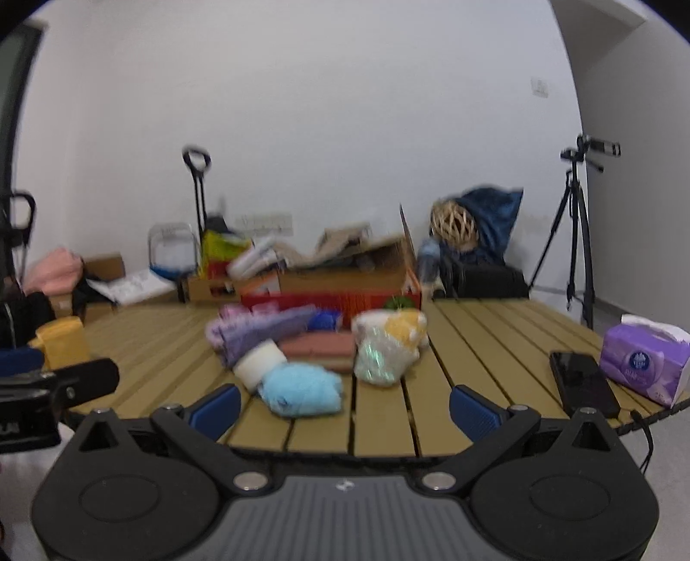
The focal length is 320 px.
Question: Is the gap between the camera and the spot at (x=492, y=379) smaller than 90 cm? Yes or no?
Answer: Yes.

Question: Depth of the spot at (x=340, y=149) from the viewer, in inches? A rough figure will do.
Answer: Somewhere near 48 in.

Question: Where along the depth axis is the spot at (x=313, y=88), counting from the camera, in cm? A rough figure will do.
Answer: That's 114 cm.

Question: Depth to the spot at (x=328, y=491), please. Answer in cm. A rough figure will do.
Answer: I'd estimate 5 cm.

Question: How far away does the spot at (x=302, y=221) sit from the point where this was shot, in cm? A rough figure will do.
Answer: Its depth is about 131 cm.

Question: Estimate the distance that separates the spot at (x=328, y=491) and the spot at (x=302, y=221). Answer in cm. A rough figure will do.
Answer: It comes to 134 cm.

